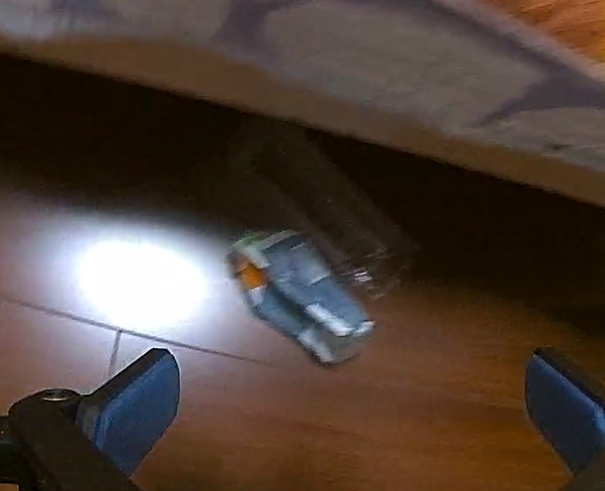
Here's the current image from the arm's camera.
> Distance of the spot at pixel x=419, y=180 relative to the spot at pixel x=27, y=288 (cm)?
33.7 cm
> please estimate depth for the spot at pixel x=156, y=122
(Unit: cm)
50.8 cm
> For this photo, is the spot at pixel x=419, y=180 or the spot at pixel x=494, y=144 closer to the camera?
The spot at pixel x=494, y=144
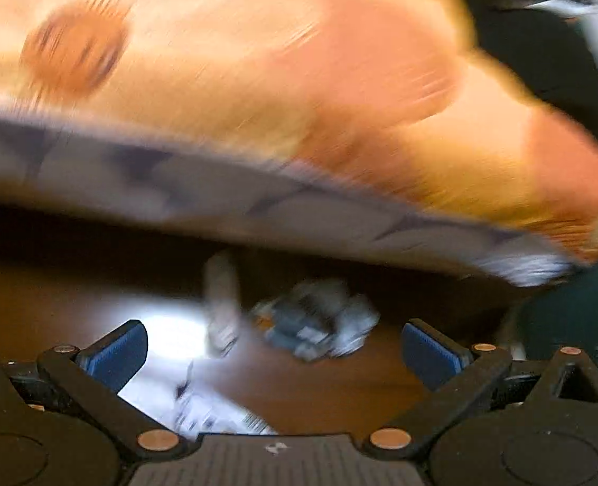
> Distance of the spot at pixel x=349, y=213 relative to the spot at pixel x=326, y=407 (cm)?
35.9 cm
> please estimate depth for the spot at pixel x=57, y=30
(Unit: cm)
21.0 cm
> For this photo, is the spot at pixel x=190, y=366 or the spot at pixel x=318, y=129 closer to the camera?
The spot at pixel x=318, y=129
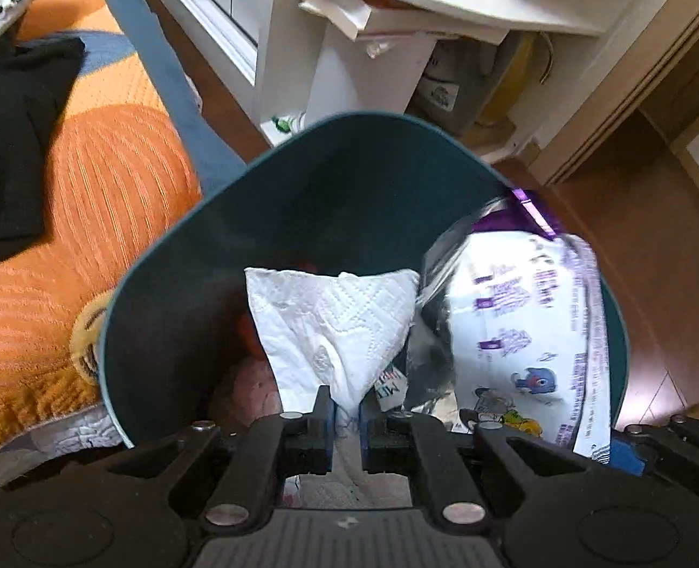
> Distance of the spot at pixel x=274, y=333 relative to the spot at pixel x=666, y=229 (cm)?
141.4 cm
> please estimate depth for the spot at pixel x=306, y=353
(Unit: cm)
13.7 cm
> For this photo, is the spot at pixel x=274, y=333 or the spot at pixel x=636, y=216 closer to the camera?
The spot at pixel x=274, y=333
